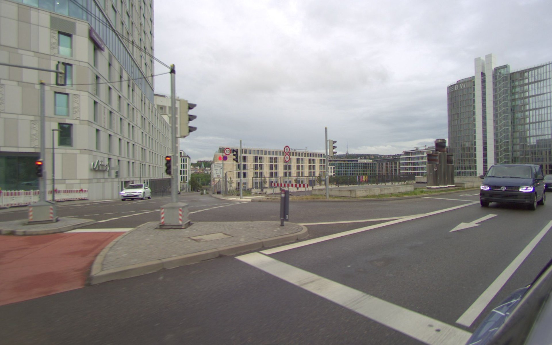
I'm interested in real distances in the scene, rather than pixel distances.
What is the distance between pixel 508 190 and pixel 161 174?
240 ft

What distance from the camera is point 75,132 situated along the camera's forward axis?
28.5m

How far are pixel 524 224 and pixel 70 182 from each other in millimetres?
33688

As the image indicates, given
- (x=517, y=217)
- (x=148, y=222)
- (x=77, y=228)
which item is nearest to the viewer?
(x=77, y=228)

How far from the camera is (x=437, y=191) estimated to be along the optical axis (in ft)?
69.9

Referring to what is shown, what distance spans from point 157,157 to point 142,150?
16484 millimetres

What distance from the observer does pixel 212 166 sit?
33.3m

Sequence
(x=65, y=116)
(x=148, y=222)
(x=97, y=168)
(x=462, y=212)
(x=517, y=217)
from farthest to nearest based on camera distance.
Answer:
(x=97, y=168) > (x=65, y=116) > (x=462, y=212) > (x=517, y=217) > (x=148, y=222)

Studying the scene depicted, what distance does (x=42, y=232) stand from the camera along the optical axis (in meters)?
6.90

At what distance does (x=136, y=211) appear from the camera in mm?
12738

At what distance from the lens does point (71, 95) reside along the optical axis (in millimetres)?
28333

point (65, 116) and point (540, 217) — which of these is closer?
point (540, 217)

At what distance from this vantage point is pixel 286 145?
21809mm

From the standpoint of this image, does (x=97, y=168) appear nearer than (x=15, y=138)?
No

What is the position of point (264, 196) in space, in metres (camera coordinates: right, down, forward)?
(-0.62, 1.97, 21.19)

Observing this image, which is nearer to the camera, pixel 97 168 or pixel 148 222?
pixel 148 222

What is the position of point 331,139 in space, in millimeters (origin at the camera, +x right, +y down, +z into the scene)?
(3313, -1644, 16078)

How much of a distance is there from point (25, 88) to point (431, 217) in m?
33.6

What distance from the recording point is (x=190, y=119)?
739cm

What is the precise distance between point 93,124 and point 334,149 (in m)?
27.0

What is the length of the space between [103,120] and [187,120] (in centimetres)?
3207

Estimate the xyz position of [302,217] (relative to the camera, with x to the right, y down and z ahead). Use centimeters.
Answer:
(99, 155, 949)

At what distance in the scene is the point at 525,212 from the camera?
433 inches
